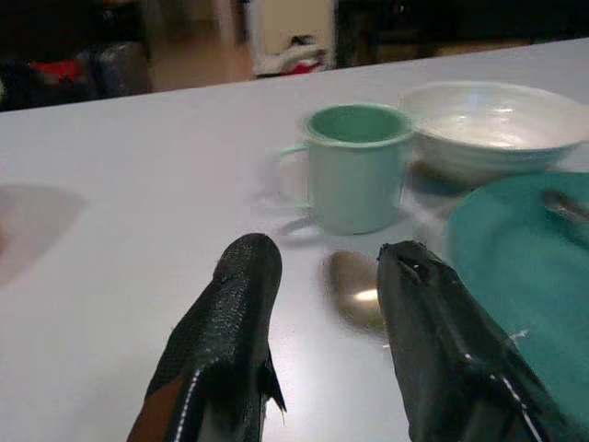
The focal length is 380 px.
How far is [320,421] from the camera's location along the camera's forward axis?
18.3cm

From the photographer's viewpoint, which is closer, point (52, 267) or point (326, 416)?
point (326, 416)

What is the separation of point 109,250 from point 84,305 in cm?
5.6

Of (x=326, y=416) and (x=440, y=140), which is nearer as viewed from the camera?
(x=326, y=416)

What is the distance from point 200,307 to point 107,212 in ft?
1.03

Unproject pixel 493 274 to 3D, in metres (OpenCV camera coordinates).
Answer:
(0.124, 0.033, 0.236)

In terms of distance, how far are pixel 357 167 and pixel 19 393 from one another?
0.788 ft

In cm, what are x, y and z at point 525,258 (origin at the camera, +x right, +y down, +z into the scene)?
(15.5, 2.4, 25.4)

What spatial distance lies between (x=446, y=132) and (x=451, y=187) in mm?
79

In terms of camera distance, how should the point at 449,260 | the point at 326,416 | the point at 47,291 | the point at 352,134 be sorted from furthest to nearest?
the point at 352,134, the point at 47,291, the point at 449,260, the point at 326,416

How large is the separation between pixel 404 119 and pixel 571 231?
144mm

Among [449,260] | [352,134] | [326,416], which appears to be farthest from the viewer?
[352,134]

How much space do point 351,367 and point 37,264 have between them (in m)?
0.25

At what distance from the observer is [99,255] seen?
0.29 meters

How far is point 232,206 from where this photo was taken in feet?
1.09

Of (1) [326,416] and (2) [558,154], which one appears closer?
(1) [326,416]

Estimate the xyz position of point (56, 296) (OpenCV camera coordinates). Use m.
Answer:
(-0.168, 0.051, 0.260)

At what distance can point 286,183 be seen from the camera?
1.170 feet

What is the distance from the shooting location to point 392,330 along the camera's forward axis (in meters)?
0.09

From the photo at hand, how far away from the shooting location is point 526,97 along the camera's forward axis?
36.7 centimetres

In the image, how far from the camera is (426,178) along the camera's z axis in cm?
35.6

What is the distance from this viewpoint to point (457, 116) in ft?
1.28

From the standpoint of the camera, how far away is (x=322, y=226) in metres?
0.30
